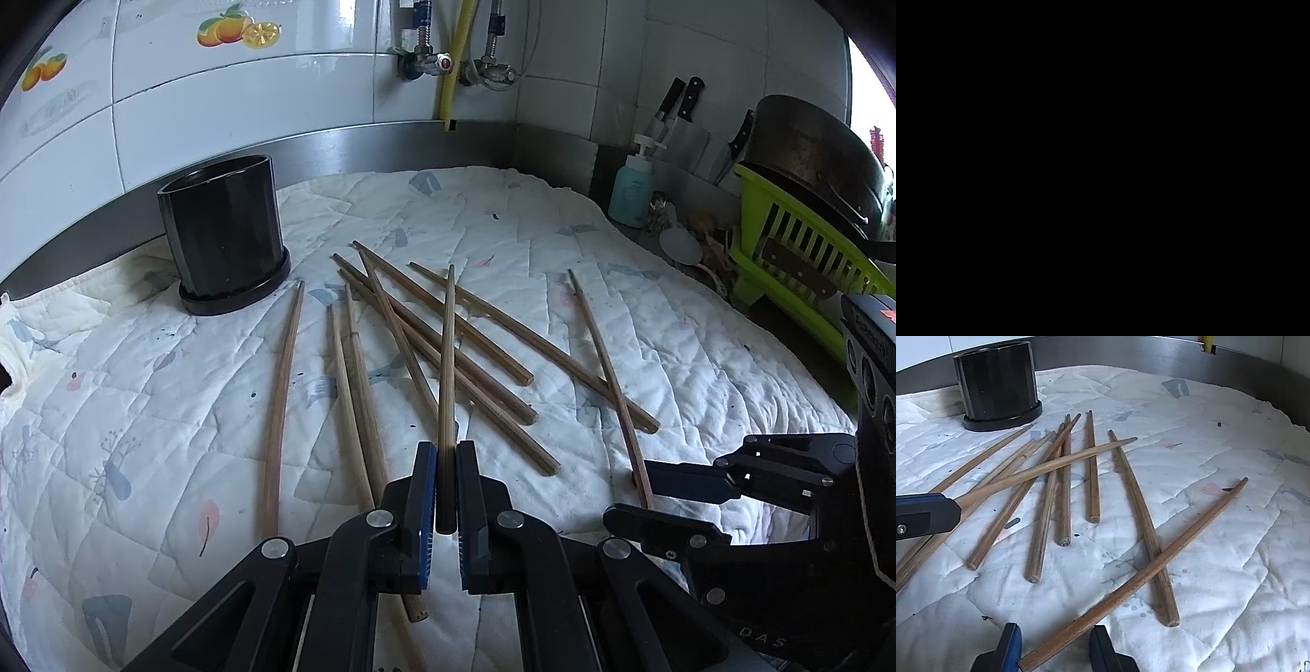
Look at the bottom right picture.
The black cylindrical holder at (998, 385) appears at a camera distance of 304 mm.
Relative to the camera, the surface at (1100, 454) sits at a depth of 267 mm.
The camera is separated from the surface at (1195, 458) by 271 mm.
